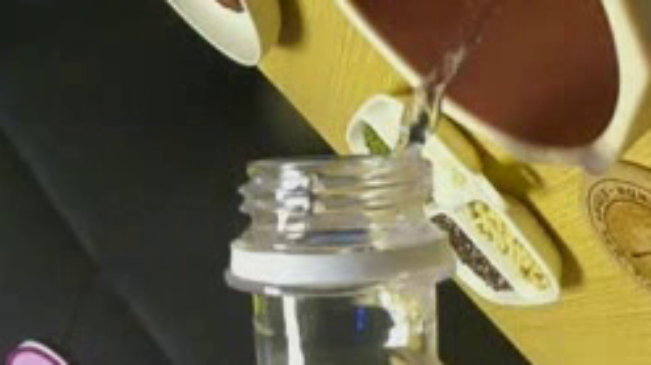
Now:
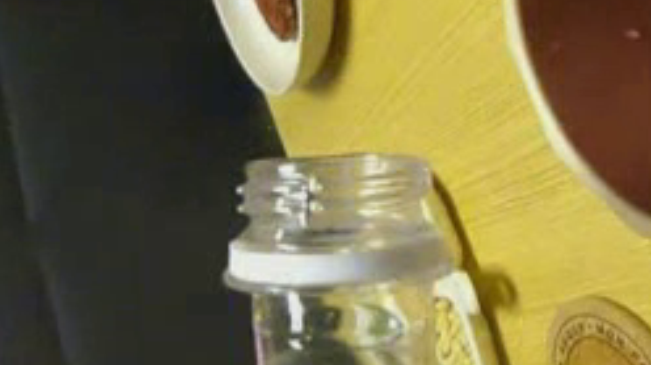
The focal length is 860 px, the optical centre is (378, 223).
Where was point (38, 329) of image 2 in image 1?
[142, 352]
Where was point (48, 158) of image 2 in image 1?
[89, 195]
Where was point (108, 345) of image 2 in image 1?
[221, 343]
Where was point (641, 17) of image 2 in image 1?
out of view
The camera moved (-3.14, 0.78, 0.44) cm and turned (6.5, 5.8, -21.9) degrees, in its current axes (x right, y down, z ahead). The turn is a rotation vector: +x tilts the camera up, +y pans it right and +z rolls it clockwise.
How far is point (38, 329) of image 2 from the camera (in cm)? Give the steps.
Same point in image 1: (142, 352)
Lens distortion: too large to triangulate
Depth by eye ≈ 69.0 cm
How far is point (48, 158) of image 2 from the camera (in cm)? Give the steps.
Same point in image 1: (89, 195)
Lens distortion: too large to triangulate
Depth by eye ≈ 74.9 cm
